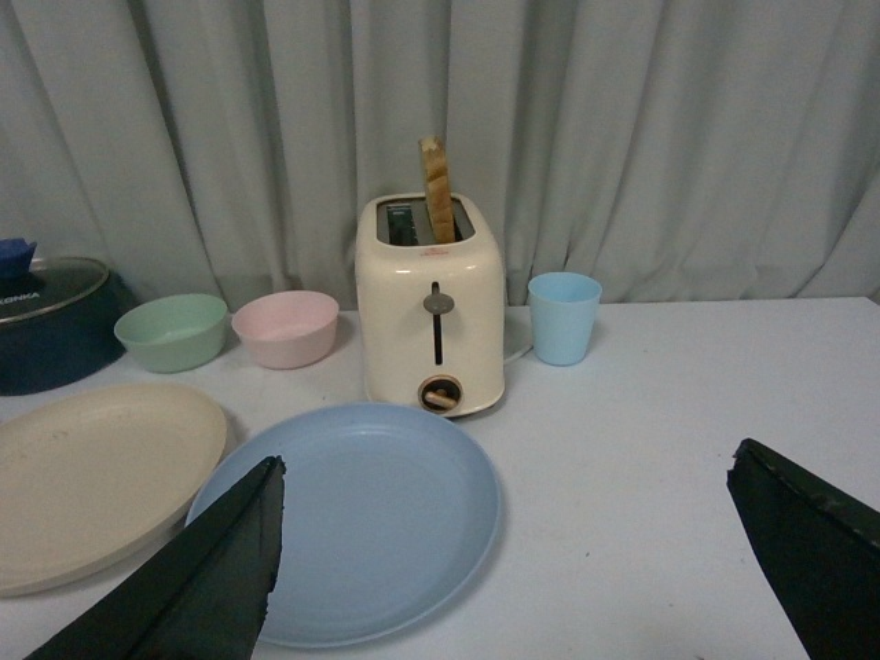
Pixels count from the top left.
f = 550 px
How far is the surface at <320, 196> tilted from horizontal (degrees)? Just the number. 85
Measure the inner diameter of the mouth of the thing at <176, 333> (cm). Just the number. 10.3
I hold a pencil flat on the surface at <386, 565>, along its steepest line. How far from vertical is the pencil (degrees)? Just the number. 89
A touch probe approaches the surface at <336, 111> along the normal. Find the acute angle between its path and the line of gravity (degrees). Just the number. 86
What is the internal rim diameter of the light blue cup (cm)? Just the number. 6.6
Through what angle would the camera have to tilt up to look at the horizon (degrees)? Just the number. 30
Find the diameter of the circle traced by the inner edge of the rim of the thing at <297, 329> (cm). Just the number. 10.0
